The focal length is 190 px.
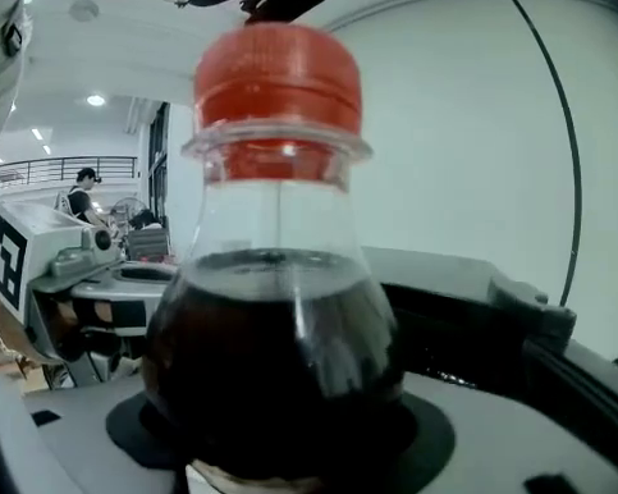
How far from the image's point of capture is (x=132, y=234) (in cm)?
165.3

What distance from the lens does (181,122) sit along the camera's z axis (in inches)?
83.69

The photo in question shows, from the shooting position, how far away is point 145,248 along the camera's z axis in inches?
67.94

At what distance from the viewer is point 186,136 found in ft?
6.690

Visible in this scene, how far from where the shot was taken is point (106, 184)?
4.089 metres

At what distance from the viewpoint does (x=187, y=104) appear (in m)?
1.801

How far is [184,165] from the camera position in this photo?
6.922 feet
